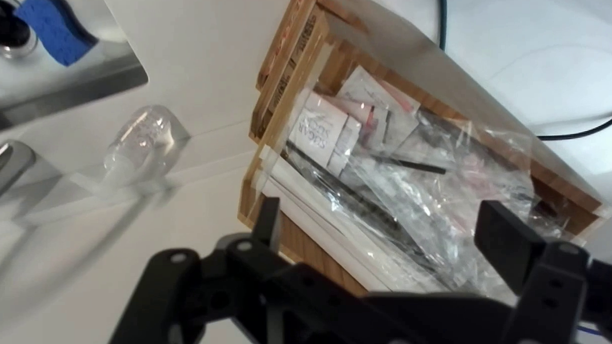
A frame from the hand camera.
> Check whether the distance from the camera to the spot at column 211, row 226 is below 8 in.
no
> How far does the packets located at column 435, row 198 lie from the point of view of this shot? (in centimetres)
23.7 cm
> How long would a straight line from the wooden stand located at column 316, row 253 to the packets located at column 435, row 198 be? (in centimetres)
11.8 cm
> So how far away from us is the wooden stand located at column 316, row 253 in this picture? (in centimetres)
31.1 cm
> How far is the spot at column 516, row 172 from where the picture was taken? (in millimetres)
193 mm
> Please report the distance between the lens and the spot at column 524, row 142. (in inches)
8.7 in
